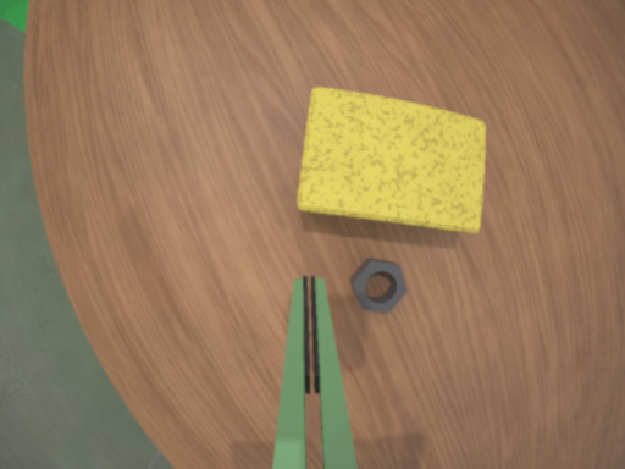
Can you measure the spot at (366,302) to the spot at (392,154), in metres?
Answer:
0.07
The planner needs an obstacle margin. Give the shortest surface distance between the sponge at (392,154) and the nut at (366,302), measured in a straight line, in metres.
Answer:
0.02
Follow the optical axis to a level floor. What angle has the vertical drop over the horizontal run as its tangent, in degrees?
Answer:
87
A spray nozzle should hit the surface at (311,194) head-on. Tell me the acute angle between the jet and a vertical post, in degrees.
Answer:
0
